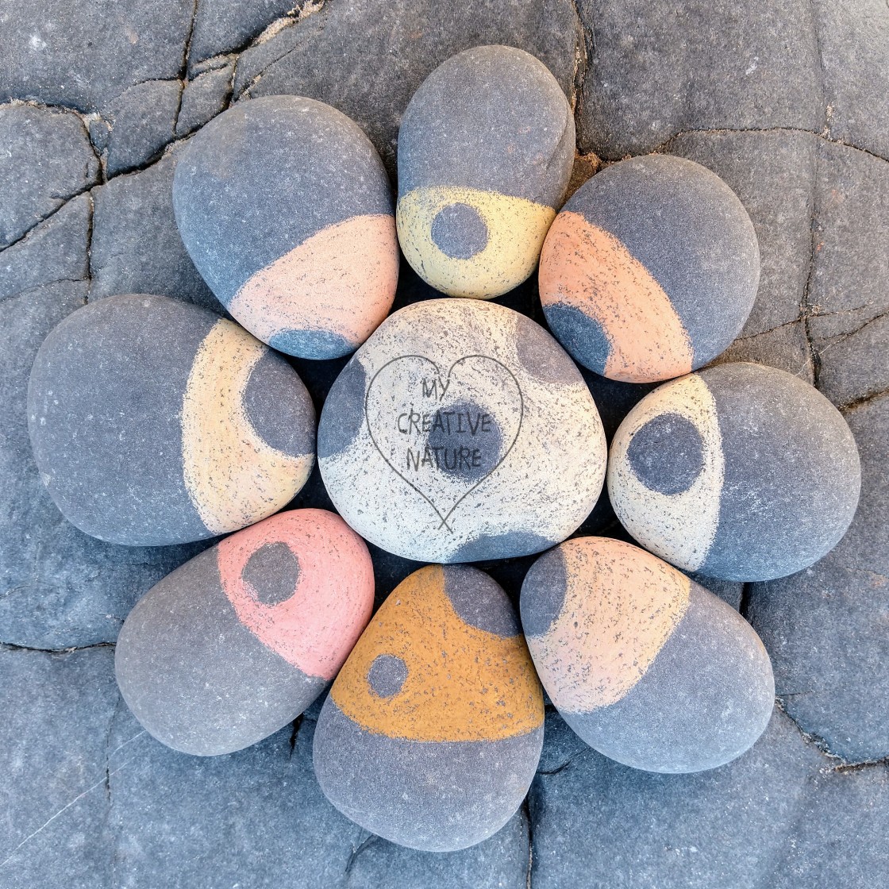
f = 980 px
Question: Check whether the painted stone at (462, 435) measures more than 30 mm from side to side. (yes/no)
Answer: yes

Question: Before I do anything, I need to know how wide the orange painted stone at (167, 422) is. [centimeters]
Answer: 7.2 cm

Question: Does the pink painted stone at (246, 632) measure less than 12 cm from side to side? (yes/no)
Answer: yes

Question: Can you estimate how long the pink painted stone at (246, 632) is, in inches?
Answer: 3.3 in

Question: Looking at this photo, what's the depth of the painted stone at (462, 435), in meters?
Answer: 0.279 m

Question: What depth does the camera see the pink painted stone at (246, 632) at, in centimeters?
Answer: 28.3 cm

